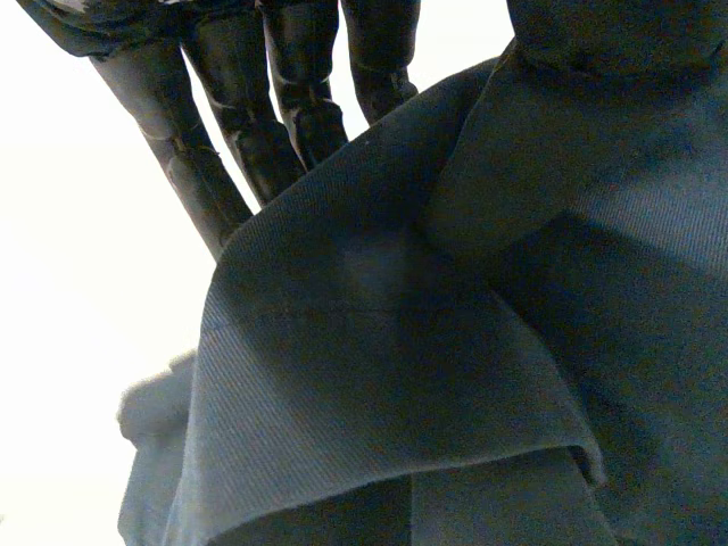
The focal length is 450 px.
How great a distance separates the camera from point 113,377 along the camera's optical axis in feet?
2.10

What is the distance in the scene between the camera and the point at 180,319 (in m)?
0.66

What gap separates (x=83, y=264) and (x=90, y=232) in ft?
0.14

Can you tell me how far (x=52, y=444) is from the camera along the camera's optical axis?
0.62 meters

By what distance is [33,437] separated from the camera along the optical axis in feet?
2.01

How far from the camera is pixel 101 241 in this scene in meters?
0.60

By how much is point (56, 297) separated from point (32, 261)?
5.5 cm

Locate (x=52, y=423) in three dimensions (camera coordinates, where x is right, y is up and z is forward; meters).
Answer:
(-0.437, -0.206, 0.620)

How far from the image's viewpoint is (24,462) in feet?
2.02

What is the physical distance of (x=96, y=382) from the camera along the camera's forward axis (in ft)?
2.07

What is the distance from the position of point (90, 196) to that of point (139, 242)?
0.08 metres

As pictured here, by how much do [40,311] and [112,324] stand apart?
87 mm

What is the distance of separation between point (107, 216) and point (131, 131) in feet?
0.39

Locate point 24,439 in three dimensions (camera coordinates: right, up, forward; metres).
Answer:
(-0.469, -0.224, 0.609)

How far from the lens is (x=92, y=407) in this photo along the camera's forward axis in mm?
636

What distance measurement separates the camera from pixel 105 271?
61.0cm

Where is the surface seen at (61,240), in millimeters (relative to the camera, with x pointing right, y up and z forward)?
(-400, 48, 584)
